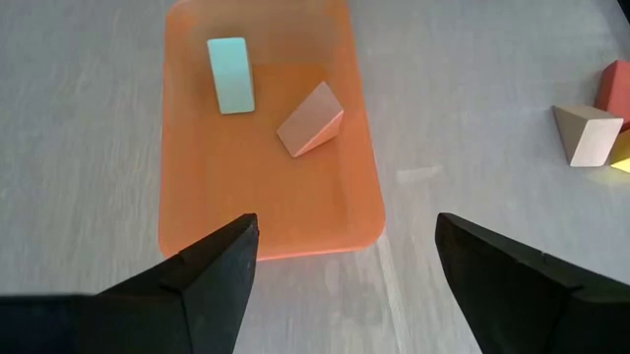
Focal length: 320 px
Locate the light-blue bar with one point.

(231, 75)

Measure how far the tan wedge at (312, 121) and the spot at (70, 162) are from each other. [centimetres]

19.6 centimetres

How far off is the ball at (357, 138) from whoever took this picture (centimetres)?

not in this picture

Let me know the depth of the spot at (272, 212). [centimetres]

24.7 centimetres

